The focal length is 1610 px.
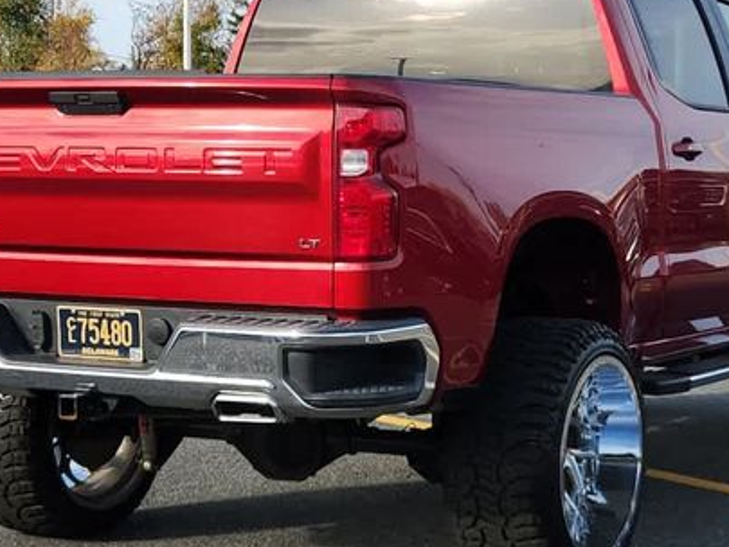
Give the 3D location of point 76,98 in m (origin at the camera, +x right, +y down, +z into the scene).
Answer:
(-0.81, -0.49, 4.53)

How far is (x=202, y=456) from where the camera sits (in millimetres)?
6888

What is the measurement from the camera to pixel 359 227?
13.7ft

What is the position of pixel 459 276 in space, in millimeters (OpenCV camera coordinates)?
(264, 7, 4444)

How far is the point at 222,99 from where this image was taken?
4305 mm

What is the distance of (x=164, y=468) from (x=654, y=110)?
2512mm

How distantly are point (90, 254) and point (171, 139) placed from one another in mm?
437

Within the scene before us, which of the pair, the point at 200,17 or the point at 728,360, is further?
the point at 200,17

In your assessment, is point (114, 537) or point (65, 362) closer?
point (65, 362)

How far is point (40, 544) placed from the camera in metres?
5.45

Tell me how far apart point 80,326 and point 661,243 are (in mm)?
2103

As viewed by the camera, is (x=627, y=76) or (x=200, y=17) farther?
(x=200, y=17)

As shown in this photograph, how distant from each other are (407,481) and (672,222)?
162 cm

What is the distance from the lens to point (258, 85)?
13.8 ft

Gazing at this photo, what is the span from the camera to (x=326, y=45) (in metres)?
6.25

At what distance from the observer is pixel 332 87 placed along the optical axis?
13.6 ft

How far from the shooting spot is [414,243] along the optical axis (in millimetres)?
4298

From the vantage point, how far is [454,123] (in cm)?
445

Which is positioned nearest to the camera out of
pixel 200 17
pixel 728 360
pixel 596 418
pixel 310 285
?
pixel 310 285

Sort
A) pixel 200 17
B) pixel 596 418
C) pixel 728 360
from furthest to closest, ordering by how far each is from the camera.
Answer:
pixel 200 17
pixel 728 360
pixel 596 418

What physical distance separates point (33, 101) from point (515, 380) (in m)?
1.60

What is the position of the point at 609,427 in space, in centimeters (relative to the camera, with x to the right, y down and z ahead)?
(77, 49, 508)

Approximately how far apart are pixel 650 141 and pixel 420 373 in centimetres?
161
